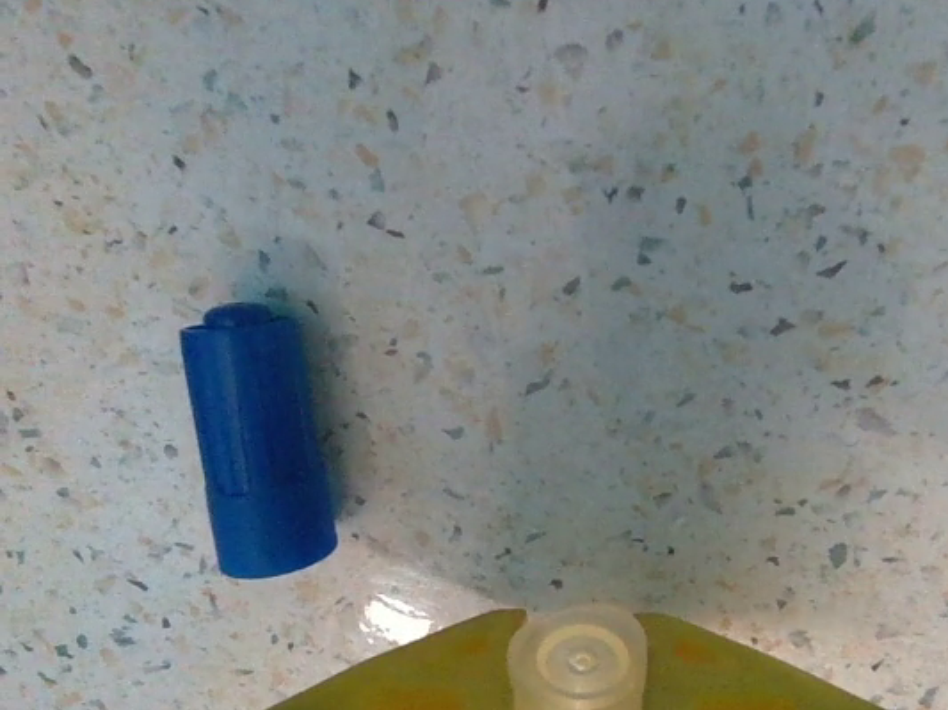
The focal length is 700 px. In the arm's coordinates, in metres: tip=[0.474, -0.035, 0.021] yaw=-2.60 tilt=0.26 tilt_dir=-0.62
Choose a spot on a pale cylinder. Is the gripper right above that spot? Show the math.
Pale cylinder: pixel (578, 657)
Spot straight below the gripper: (578, 653)
Gap right in the picture ~ 0.001 m
Gap up in the picture ~ 0.006 m
Picture right, in the arm's axes = (cos(yaw), sin(yaw)) = (cos(-2.60), sin(-2.60)) = (-0.857, -0.516)
Picture up, in the arm's axes = (-sin(yaw), cos(yaw)) = (0.516, -0.857)
Move = gap right * picture right + gap up * picture up = 0.001 * (-0.857, -0.516) + 0.006 * (0.516, -0.857) = (0.002, -0.006) m
New position = tip + move = (0.474, -0.035) + (0.002, -0.006) = (0.476, -0.041) m
Distance to move = sqrt(0.002**2 + (-0.006)**2) = 0.006 m
Lined up (within 0.02 m)? 0.006 < 0.02, so yes
